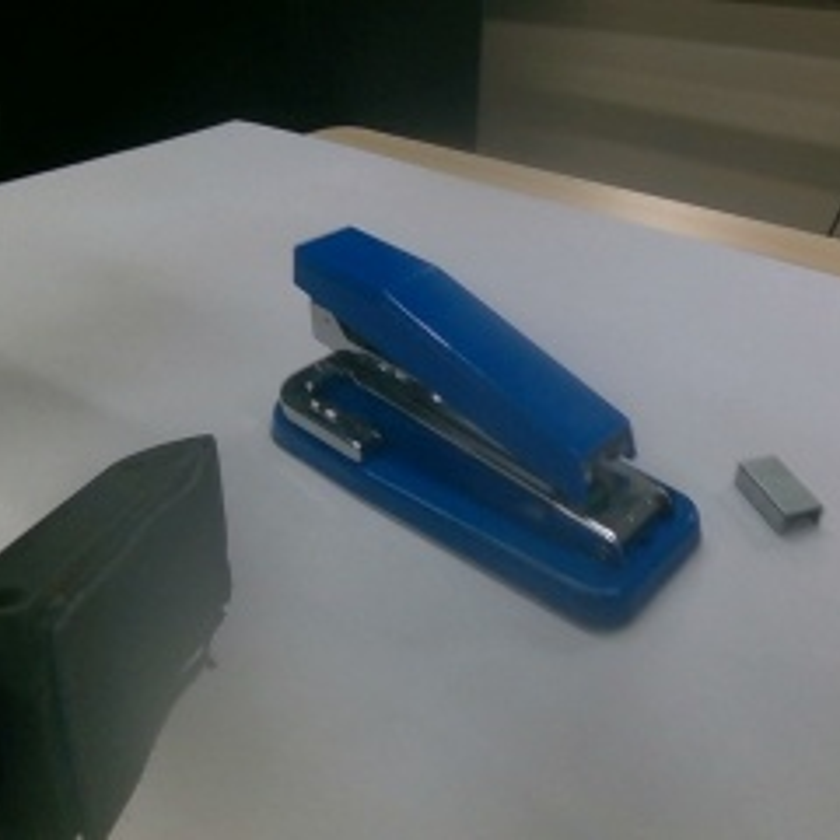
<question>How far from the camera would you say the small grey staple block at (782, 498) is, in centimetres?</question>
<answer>21 centimetres.</answer>
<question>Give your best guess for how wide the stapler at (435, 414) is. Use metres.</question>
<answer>0.06 metres.</answer>
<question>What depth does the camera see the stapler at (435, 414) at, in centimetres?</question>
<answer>21 centimetres.</answer>
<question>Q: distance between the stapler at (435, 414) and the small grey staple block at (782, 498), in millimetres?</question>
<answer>98 millimetres.</answer>
